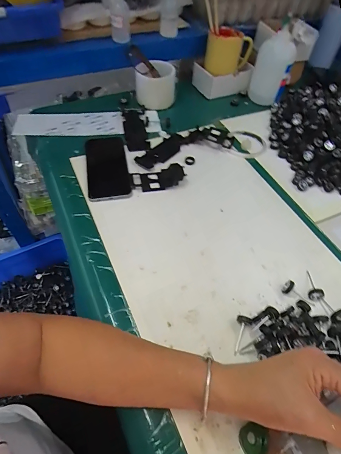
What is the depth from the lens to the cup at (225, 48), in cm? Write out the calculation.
Edges: (226, 26), (226, 75)
True size across the line of sight ≈ 11.7 cm
Size in the image = 75 - 26 = 49 px
Focal length ≈ 290 px
Depth = focal length × true size / size in the image = 290 × 11.7 / 49 = 69.2 cm
